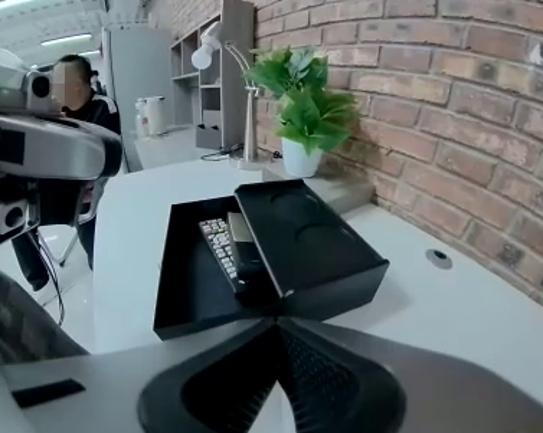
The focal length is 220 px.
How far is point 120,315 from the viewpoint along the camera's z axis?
9.48 inches

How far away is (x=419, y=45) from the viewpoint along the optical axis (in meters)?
0.310

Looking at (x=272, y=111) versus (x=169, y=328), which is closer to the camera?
(x=169, y=328)

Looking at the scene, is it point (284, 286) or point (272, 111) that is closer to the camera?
point (284, 286)

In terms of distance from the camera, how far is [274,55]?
1.429 feet

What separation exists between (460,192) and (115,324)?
1.994 ft

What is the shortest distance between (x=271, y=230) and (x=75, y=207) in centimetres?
22.2

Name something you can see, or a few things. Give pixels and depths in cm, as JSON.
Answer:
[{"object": "black buttoned remote control", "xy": [218, 245], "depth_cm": 32.8}, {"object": "open black box", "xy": [316, 245], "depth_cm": 27.5}]

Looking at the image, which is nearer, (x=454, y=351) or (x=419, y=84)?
(x=454, y=351)

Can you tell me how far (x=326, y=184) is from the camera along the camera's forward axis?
489 mm

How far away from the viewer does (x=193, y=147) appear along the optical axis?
0.950 meters

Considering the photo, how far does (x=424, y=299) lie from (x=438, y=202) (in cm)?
22.4

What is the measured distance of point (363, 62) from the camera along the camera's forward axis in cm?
42.2

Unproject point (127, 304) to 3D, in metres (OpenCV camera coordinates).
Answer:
(-0.197, 0.120, 0.256)

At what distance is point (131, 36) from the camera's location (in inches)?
48.12

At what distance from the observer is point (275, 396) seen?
0.597 feet

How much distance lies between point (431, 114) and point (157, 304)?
543 mm

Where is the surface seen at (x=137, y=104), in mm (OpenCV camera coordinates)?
(-783, -651, 1076)
